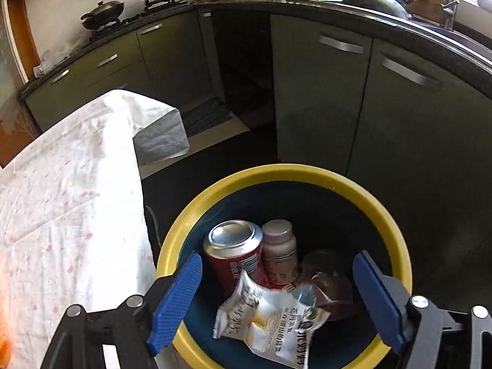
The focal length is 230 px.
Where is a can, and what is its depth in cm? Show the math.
Position in the image: (233, 249)
Edge pixels: (211, 266), (262, 240)
Apparent size = sqrt((262 - 211)**2 + (266 - 240)**2) = 57 px
Actual size ~ 5.8 cm
Distance from the camera = focal length * actual size / apparent size = 230 * 5.8 / 57 = 23.4 cm
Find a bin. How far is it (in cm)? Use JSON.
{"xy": [279, 174], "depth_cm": 25.7}
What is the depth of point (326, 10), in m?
0.399
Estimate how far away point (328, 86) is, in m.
0.557
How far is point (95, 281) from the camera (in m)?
0.136
